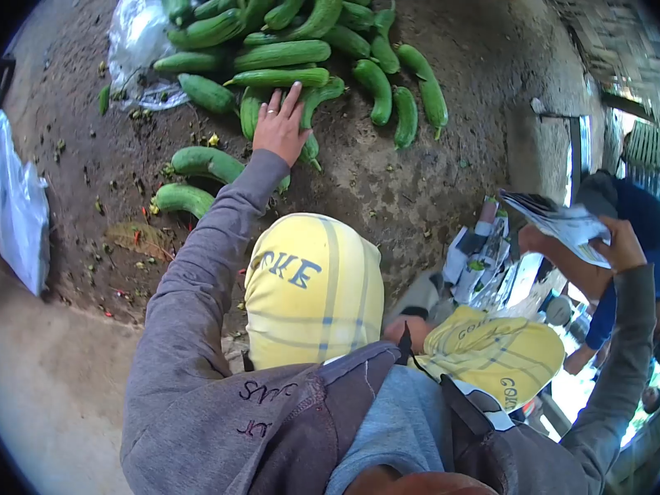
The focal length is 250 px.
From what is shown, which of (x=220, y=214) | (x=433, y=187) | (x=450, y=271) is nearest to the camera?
(x=220, y=214)

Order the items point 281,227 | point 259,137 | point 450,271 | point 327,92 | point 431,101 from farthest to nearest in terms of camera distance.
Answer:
point 450,271 → point 431,101 → point 327,92 → point 259,137 → point 281,227

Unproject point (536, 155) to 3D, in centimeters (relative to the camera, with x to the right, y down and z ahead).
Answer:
(77.3, -35.3, 67.4)

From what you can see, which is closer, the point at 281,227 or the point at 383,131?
the point at 281,227

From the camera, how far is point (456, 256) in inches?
26.63

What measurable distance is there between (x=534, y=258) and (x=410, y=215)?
0.800 metres

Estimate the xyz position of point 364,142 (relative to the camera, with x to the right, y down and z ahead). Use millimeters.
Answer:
(74, -232, 522)

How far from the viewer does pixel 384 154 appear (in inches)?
21.36

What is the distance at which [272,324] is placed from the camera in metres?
0.230

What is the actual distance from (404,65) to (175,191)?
565mm

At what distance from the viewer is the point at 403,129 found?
49.6 centimetres

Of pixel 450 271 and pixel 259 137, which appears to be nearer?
pixel 259 137

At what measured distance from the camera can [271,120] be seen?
1.198 ft

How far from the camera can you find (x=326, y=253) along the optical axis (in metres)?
0.208

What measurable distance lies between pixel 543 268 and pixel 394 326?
967 mm

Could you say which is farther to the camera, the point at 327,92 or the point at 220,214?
the point at 327,92

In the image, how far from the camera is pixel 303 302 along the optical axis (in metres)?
0.209

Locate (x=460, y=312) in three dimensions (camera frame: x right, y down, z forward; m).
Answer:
(0.312, 0.158, 0.539)

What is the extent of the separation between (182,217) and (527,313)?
171.2 cm

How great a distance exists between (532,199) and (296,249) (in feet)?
1.244

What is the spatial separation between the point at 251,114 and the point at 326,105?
16.5 cm

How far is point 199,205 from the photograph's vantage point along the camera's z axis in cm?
43.9

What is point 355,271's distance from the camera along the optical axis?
22.1cm
